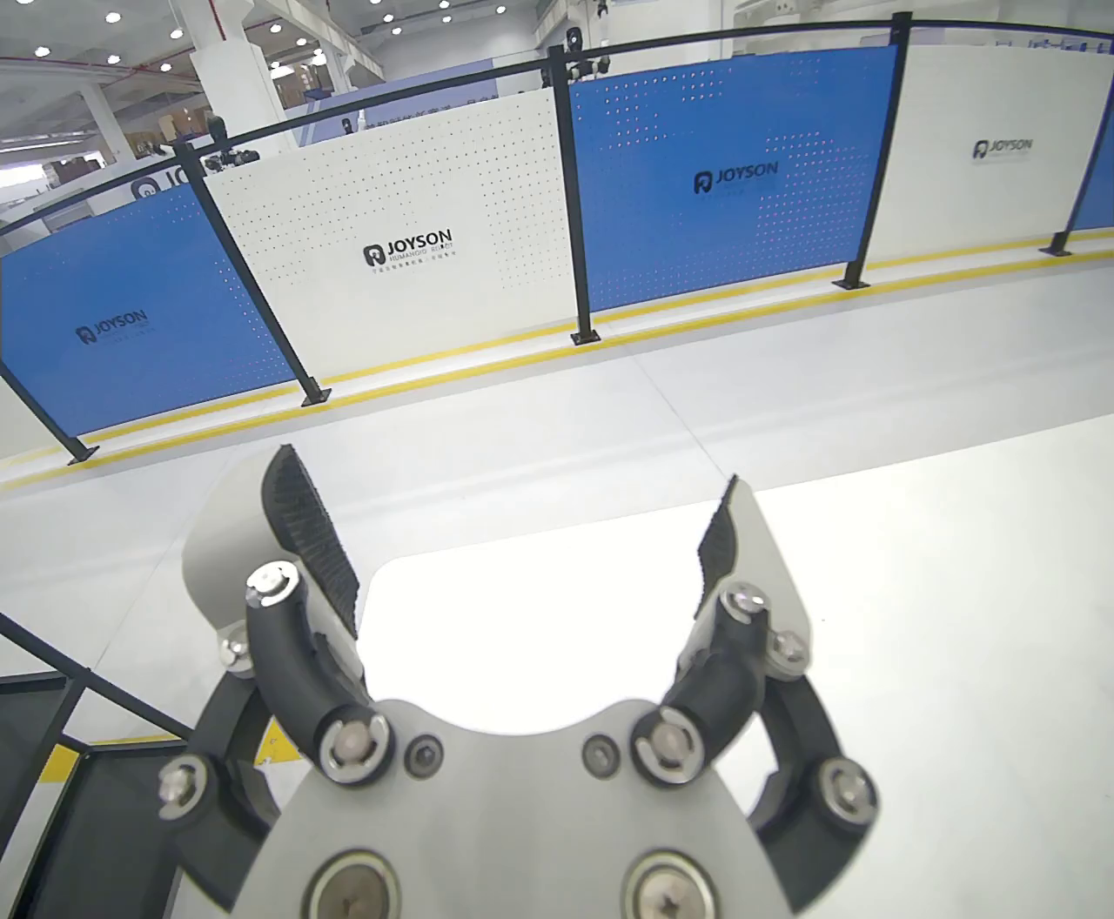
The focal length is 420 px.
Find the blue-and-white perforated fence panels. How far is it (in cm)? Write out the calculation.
Position in the image: (652, 244)
Edge pixels: (725, 60), (757, 279)
Span in pixels = √((757 - 725)² + (279 - 60)²) = 221 px
True span ≈ 91.9 cm
Distance = focal length · true span / span in pixels = 420 · 91.9 / 221 = 174.7 cm
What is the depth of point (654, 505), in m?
1.260
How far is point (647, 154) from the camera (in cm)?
167.6
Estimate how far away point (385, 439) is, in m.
1.773
